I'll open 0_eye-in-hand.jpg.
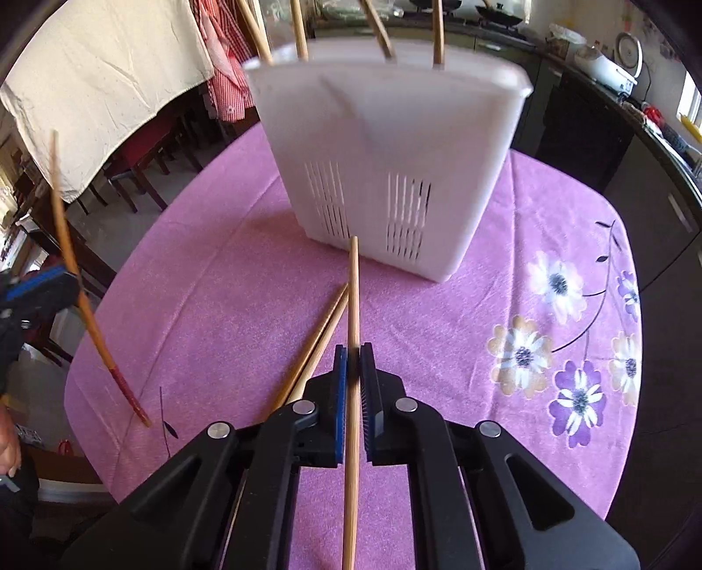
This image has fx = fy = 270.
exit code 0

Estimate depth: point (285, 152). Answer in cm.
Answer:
15.0 centimetres
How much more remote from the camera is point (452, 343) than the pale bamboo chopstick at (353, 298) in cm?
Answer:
4.7 centimetres
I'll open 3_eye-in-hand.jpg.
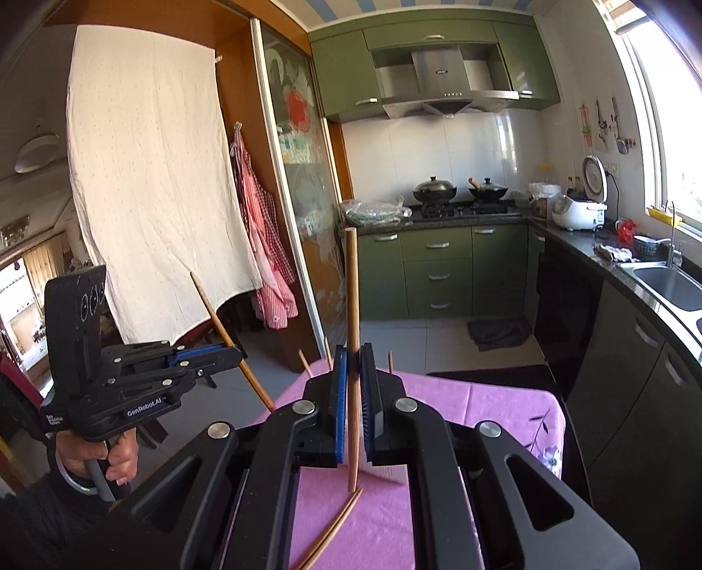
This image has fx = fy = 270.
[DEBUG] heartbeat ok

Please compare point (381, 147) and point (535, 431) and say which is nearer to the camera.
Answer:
point (535, 431)
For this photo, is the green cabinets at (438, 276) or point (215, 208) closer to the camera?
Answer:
point (215, 208)
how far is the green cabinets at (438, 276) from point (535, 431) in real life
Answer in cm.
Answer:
148.5 centimetres
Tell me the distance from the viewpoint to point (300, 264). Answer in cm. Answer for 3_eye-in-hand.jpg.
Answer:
131.3 centimetres
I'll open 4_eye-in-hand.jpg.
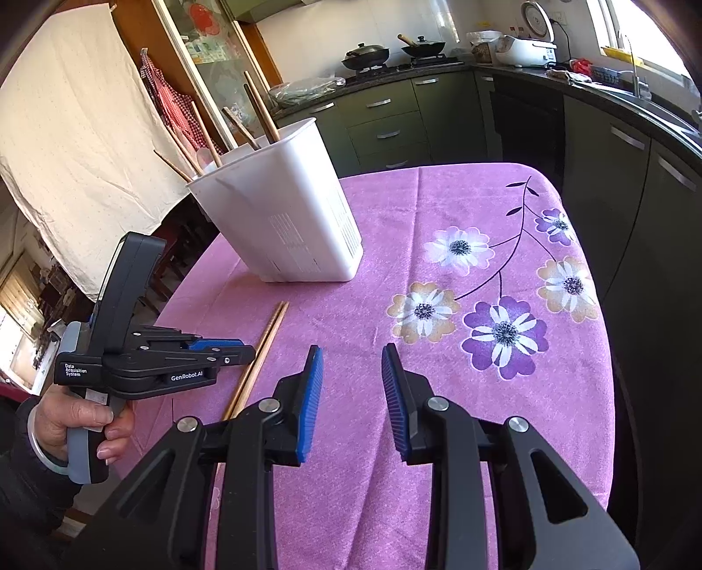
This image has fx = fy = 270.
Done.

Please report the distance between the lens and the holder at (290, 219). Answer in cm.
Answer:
22.9 centimetres
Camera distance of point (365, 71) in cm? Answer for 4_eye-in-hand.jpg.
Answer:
138.2 centimetres
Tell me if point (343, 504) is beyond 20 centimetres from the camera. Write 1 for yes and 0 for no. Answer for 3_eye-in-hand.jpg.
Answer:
1
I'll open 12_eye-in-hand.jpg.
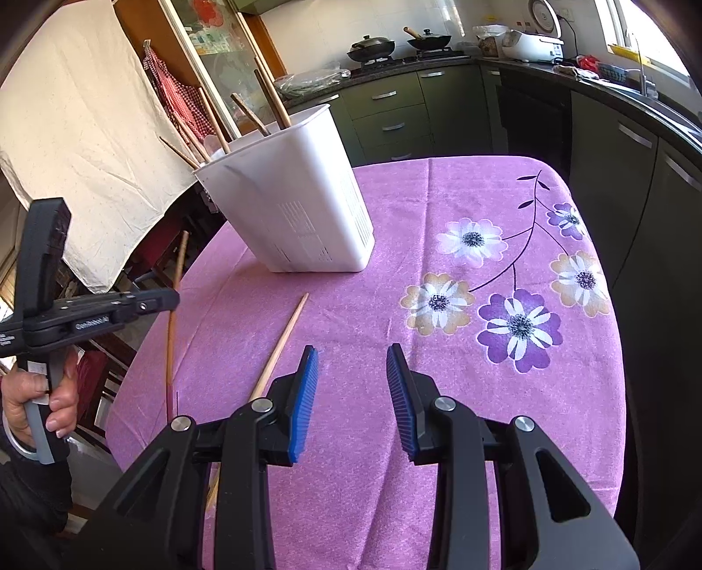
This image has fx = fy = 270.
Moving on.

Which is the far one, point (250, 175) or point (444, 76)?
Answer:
point (444, 76)
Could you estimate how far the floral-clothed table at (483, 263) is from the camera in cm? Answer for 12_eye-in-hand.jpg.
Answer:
22.8 centimetres
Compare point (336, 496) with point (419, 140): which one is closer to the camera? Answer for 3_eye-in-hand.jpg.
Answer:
point (336, 496)
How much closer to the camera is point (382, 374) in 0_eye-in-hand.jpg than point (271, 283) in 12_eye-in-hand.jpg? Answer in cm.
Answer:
21.8 centimetres
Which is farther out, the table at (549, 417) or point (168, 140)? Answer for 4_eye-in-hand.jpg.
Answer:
point (168, 140)
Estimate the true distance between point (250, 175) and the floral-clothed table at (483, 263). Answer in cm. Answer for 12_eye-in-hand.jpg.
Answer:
22.1 centimetres
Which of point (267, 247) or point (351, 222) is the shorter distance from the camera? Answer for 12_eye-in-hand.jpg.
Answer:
point (351, 222)
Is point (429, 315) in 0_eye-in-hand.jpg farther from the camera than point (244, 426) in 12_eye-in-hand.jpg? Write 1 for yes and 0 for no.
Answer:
1
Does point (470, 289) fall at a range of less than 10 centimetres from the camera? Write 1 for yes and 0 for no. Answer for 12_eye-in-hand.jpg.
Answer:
0
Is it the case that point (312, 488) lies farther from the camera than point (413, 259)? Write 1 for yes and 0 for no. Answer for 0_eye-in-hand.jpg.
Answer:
0
